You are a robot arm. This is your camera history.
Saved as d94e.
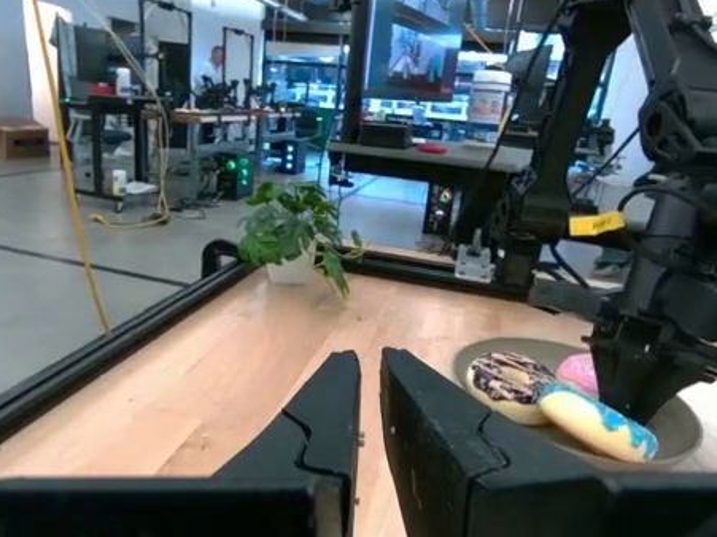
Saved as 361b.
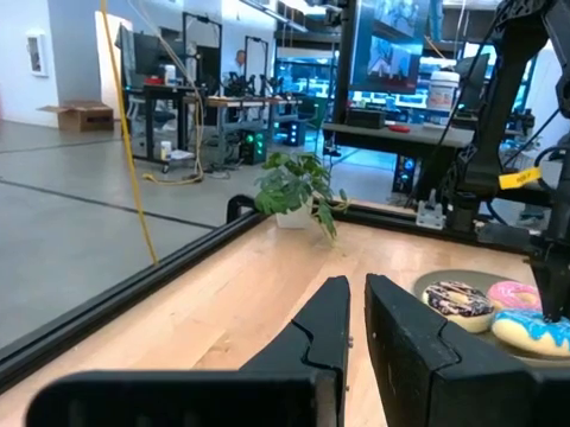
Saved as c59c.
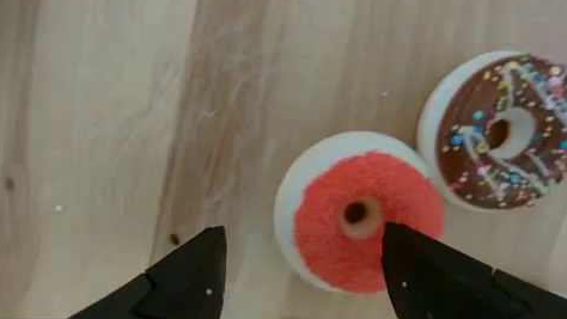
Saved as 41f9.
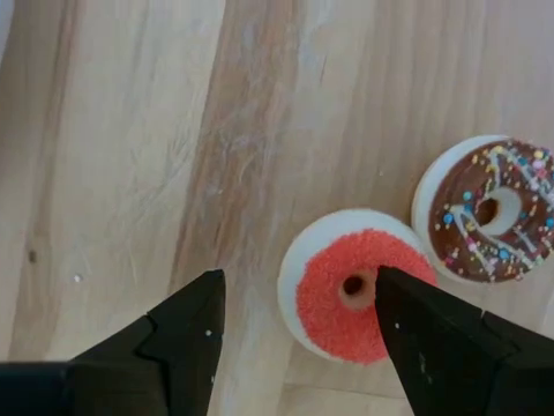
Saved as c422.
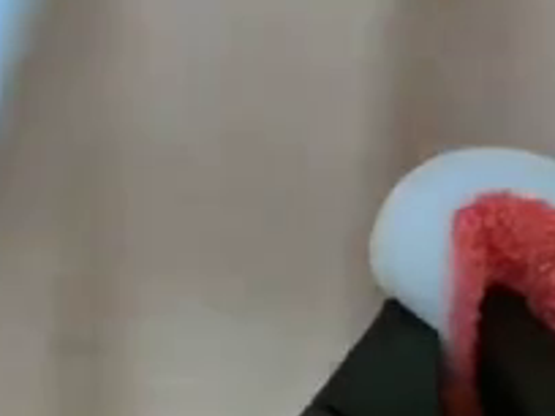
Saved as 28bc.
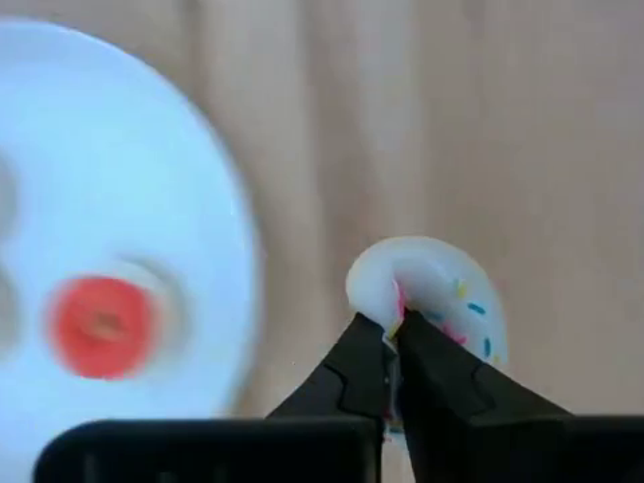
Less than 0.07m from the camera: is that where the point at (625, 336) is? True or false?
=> False.
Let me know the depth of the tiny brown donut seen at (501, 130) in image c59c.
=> Approximately 0.13m.
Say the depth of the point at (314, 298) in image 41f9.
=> Approximately 0.11m.
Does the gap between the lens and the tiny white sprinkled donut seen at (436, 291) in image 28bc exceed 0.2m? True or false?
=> False.
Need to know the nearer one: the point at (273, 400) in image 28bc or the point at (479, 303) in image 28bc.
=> The point at (479, 303) in image 28bc.
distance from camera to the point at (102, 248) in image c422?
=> Approximately 0.15m.
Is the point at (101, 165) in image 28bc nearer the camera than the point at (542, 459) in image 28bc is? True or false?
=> False.
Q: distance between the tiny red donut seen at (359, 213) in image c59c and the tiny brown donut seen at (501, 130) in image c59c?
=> Approximately 0.06m.
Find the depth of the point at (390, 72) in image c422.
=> Approximately 0.14m.
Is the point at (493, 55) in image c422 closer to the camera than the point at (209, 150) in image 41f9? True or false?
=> False.
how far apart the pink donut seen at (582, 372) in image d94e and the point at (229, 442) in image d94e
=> Approximately 0.30m.
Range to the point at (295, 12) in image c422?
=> Approximately 0.14m.
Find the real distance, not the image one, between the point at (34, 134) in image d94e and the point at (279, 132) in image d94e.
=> Approximately 2.42m.
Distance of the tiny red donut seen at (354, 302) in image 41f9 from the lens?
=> Approximately 0.12m.
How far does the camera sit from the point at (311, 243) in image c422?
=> Approximately 0.15m.
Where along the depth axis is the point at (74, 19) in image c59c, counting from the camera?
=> Approximately 0.11m.
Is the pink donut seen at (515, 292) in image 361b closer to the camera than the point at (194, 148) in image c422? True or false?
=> False.
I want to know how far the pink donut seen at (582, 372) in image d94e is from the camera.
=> Approximately 0.45m.
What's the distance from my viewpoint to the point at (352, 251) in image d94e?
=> Approximately 0.69m.
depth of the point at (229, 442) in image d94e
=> Approximately 0.37m.
